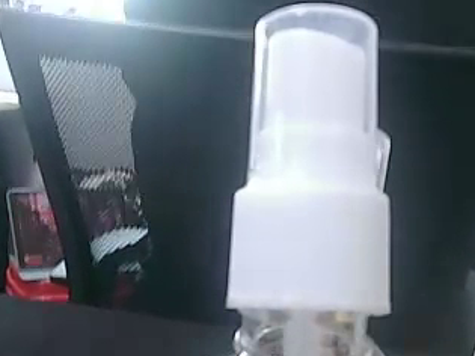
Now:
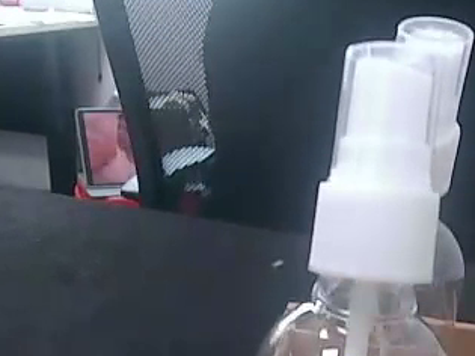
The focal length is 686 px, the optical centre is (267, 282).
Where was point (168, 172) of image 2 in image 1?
[96, 258]
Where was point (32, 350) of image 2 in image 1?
out of view
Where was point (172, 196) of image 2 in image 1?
[102, 280]
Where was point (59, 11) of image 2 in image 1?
out of view
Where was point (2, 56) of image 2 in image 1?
out of view
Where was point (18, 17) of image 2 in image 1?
out of view
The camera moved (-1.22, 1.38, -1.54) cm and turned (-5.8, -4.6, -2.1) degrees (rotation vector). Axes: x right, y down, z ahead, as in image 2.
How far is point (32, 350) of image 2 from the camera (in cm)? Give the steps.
Same point in image 1: out of view, so can't triangulate
Depth ≈ 31.3 cm
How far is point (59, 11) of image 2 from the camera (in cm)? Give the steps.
Same point in image 1: out of view, so can't triangulate
Depth ≈ 242.8 cm
